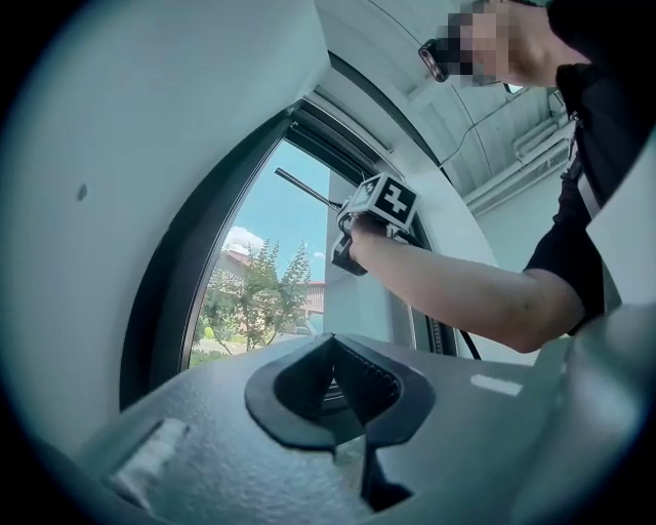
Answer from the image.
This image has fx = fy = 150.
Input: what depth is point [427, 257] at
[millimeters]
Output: 172
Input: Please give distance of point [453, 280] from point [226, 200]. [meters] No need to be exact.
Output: 0.32
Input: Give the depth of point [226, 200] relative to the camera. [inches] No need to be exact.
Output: 8
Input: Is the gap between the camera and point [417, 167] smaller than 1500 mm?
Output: yes
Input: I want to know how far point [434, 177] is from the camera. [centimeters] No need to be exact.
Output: 70
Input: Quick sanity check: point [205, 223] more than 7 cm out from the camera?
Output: yes
